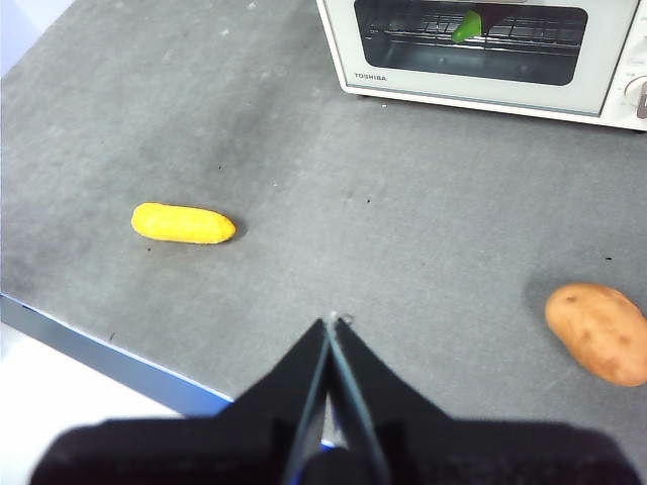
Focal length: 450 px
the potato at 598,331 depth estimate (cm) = 35.8
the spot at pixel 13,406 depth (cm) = 51.0
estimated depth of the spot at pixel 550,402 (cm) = 39.1
